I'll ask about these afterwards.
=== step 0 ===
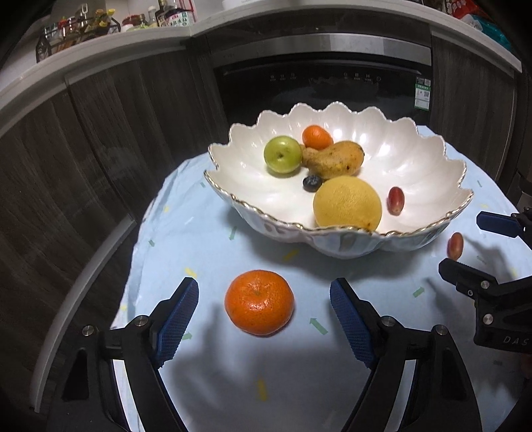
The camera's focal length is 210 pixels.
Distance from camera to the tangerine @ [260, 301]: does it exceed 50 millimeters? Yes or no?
Yes.
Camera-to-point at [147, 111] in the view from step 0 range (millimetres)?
354 millimeters.
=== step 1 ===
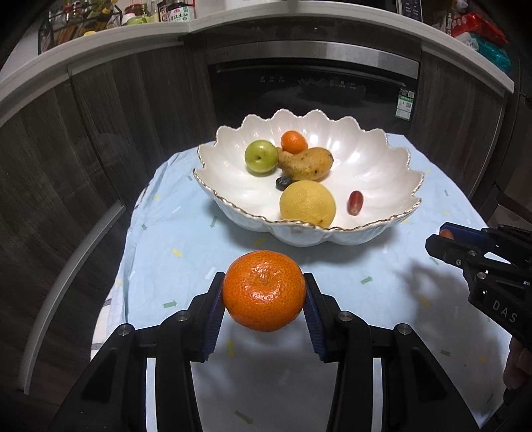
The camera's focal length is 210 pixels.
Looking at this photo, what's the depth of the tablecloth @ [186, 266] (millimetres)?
201 millimeters.
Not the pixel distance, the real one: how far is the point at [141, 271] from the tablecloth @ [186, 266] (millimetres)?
57 millimeters.
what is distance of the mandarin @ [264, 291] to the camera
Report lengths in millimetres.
91 millimeters.
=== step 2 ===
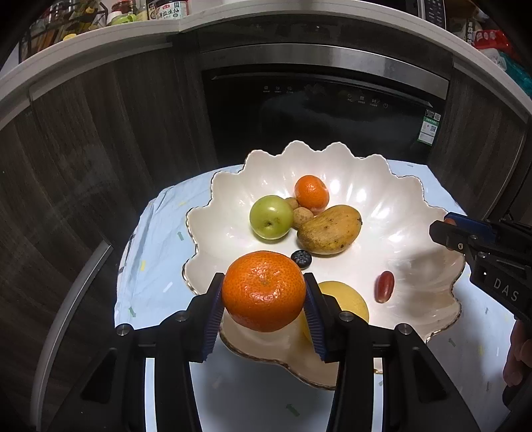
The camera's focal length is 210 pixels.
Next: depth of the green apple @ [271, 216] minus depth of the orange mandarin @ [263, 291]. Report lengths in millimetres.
117 millimeters.
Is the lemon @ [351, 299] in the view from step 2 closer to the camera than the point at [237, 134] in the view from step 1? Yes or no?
Yes.
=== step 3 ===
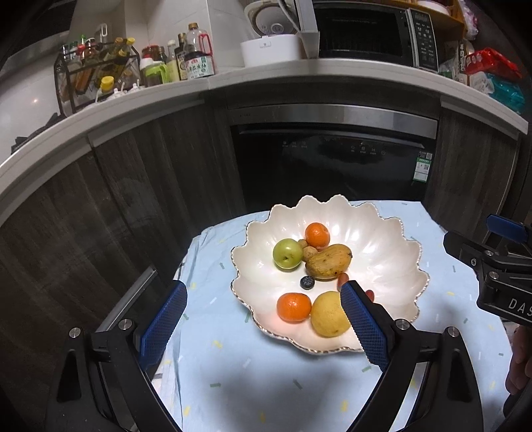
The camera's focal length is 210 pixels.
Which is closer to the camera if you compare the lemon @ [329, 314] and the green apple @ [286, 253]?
The lemon.
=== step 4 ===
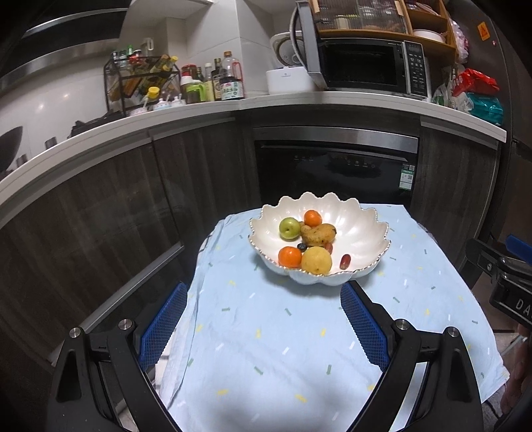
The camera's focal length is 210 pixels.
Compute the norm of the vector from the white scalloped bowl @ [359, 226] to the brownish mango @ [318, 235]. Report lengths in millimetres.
114 millimeters.
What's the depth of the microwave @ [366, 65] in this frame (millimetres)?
572 millimeters.
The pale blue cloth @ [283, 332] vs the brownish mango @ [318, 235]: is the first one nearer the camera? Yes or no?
Yes.
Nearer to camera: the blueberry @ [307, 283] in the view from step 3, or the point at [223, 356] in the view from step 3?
The point at [223, 356] in the view from step 3.
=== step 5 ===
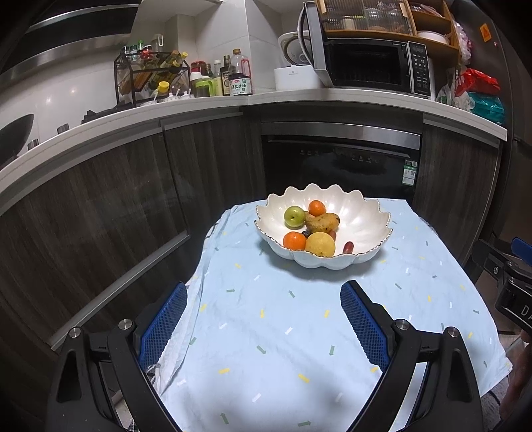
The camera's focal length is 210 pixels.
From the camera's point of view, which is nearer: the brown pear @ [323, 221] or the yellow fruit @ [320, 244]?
The yellow fruit.
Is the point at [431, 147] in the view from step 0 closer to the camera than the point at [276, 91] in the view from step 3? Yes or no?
Yes.
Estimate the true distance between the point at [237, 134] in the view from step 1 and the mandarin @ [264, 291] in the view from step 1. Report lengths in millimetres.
271 millimeters.
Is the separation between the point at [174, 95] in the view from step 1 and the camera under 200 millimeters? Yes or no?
No.
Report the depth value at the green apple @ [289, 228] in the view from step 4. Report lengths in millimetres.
435 millimeters.
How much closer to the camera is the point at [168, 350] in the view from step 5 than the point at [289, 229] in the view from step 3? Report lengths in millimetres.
133 millimeters.
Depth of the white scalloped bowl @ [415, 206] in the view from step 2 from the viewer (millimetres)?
207 millimeters.
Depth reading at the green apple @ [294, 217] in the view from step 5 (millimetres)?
447 millimeters.
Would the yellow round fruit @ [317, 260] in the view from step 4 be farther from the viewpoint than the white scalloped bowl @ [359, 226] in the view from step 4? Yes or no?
No.
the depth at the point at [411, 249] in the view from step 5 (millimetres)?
359 millimeters.
